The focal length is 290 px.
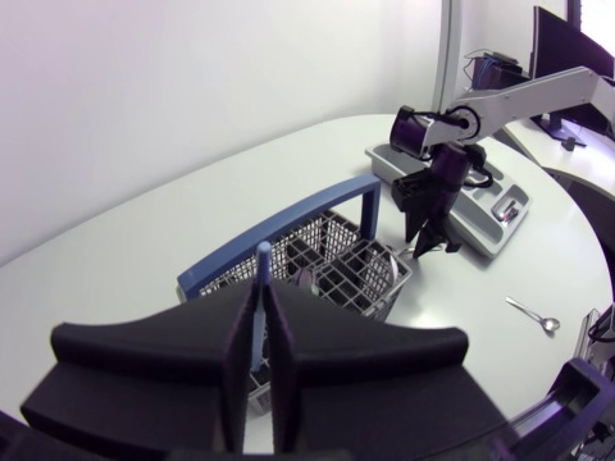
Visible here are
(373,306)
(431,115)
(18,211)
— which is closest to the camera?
(373,306)

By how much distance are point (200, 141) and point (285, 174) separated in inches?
8.90

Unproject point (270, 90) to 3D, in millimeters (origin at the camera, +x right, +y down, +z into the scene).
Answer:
(-87, -368, 695)

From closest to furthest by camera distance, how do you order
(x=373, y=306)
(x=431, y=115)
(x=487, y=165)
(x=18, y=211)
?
1. (x=373, y=306)
2. (x=431, y=115)
3. (x=18, y=211)
4. (x=487, y=165)

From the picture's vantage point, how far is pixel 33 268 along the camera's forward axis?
41.3 cm

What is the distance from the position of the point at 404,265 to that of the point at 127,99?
0.582 metres

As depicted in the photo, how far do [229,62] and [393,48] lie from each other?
68.4cm

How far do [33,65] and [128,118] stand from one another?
0.812ft

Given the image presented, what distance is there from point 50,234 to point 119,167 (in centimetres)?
24.9

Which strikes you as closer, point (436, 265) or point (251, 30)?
point (436, 265)

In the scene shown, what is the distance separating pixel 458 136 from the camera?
0.335 metres

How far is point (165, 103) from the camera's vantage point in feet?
1.740

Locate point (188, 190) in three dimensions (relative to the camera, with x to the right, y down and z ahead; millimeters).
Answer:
(-264, -89, 607)

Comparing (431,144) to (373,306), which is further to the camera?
(431,144)

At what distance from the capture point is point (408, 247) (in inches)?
19.44

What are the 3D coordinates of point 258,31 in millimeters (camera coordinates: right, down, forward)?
(-100, -472, 566)

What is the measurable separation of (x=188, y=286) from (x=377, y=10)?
101.3 cm

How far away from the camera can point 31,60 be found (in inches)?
10.67

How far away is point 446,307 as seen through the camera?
40.4 centimetres

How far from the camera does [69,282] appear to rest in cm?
40.3

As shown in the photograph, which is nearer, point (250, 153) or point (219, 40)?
point (219, 40)

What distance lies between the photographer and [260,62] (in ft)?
2.051

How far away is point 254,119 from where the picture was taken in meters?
0.716
